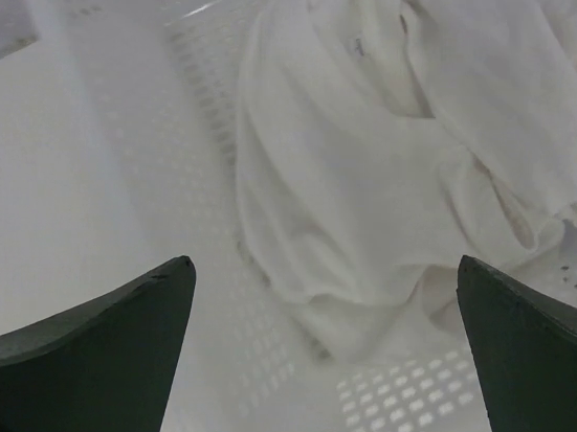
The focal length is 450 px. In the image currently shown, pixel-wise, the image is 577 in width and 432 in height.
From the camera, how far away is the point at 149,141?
1.073ft

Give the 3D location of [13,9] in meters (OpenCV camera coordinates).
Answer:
(-0.190, -0.143, 0.329)

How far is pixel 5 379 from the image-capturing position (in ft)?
0.221

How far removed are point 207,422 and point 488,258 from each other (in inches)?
7.98

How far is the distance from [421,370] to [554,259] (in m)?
0.116

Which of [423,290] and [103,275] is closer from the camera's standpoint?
[423,290]

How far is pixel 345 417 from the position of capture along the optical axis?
0.934 feet

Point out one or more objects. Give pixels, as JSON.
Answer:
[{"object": "crumpled white t-shirt", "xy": [430, 129]}]

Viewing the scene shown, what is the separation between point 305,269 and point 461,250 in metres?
0.098

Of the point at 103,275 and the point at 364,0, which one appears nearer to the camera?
the point at 364,0

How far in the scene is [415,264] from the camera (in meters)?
0.271

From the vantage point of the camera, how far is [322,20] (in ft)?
0.867

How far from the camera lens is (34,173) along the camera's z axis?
0.331 meters

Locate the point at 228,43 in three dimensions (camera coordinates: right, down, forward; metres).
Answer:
(-0.042, -0.125, 0.330)

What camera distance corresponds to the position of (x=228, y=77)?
326mm

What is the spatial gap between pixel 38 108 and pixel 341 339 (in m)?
0.269

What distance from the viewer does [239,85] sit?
1.036 ft

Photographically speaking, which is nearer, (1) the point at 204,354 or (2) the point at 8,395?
(2) the point at 8,395
